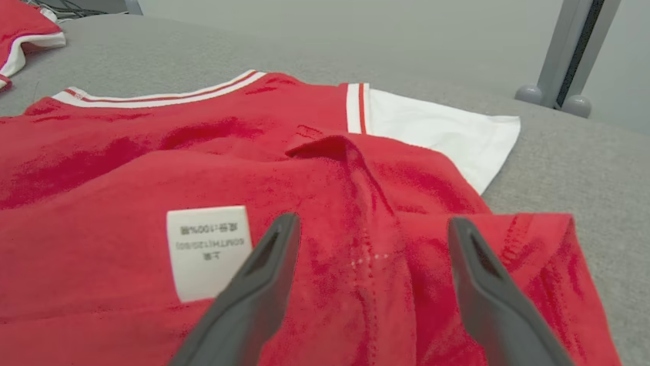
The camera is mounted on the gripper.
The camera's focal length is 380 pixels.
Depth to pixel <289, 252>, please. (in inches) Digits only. 4
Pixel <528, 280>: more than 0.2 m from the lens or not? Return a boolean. False
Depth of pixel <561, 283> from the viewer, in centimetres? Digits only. 12
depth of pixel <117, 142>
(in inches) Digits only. 9
